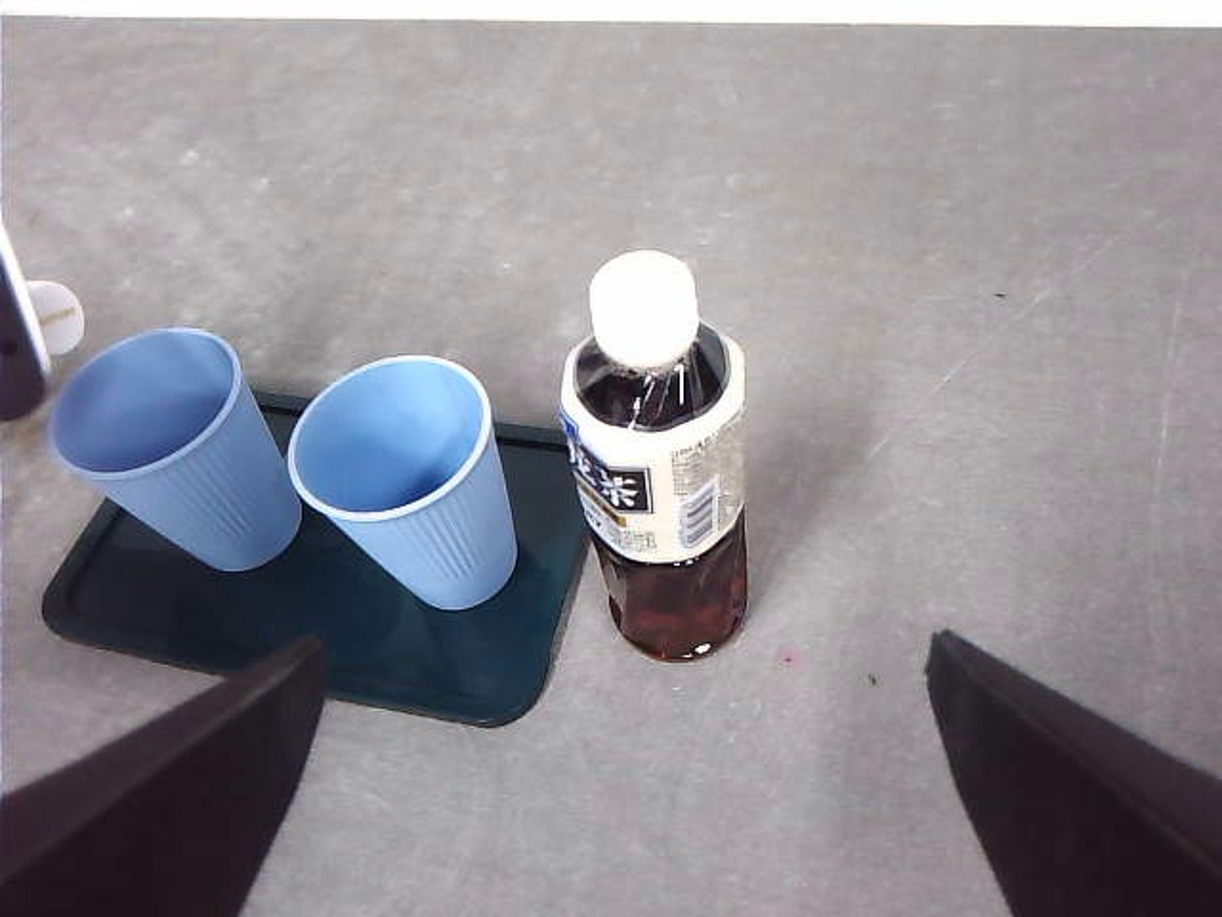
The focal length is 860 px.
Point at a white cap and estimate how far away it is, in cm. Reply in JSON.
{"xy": [642, 295], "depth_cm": 24.8}
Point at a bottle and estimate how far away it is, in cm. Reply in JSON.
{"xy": [652, 390], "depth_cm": 25.8}
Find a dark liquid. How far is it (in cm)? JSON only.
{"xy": [680, 610], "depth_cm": 35.4}
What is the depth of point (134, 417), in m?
0.407
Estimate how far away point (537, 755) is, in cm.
37.7
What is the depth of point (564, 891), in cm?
34.5
